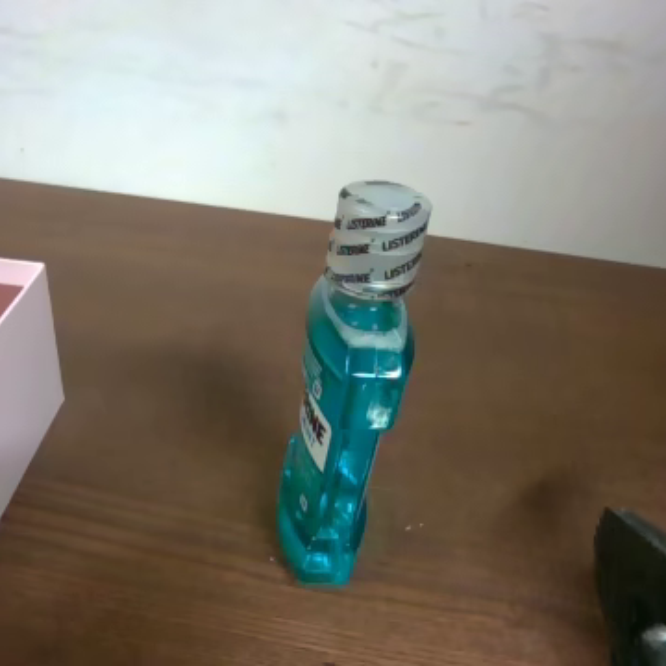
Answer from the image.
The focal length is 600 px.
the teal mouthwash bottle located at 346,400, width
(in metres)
~0.04 m

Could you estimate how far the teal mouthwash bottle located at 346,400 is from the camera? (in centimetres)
~21 cm

